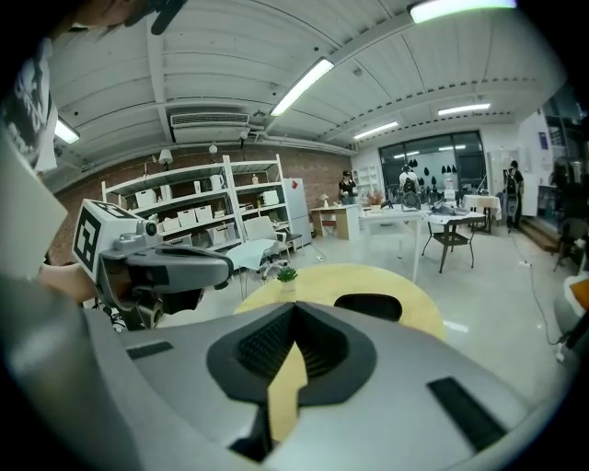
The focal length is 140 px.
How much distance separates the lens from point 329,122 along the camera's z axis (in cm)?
288.8

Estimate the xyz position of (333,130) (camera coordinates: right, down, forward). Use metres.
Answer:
(1.073, -2.825, 3.237)

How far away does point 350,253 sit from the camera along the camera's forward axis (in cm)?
231.3

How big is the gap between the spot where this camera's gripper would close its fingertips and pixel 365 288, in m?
0.409

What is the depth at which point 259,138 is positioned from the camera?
2.619 metres

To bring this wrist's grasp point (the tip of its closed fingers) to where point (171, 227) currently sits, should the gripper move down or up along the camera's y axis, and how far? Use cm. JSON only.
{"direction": "up", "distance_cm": 12.4}

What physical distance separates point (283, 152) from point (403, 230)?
10.509ft

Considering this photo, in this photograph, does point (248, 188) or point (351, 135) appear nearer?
point (248, 188)

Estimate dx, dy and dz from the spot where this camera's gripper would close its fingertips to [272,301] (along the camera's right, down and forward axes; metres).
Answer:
(-0.068, 0.183, 0.338)

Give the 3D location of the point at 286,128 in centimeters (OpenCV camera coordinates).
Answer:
(-19.5, -256.2, 293.1)

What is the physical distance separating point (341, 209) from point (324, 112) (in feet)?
7.204

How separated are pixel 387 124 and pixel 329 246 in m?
3.189

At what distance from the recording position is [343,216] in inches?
114.32

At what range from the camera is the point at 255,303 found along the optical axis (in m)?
0.447

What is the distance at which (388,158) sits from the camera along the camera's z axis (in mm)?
3917

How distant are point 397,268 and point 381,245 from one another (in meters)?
0.841

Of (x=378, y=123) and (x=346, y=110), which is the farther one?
(x=378, y=123)

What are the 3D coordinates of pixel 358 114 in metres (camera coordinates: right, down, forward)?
(1.507, -2.793, 2.511)

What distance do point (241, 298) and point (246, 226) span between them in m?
1.089

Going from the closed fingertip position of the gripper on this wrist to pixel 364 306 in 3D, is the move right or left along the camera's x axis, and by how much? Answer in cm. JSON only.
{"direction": "right", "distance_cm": 19.0}

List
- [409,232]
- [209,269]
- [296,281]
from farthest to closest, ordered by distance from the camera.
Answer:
[409,232] → [296,281] → [209,269]

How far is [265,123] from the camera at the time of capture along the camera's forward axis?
2.422 meters

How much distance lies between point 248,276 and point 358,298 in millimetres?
2135

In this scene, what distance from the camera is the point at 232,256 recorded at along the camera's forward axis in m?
1.219

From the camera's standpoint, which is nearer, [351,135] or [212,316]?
[212,316]

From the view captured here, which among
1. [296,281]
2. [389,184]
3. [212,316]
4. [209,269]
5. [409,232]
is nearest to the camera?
[209,269]

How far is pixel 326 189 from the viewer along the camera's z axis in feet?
13.613
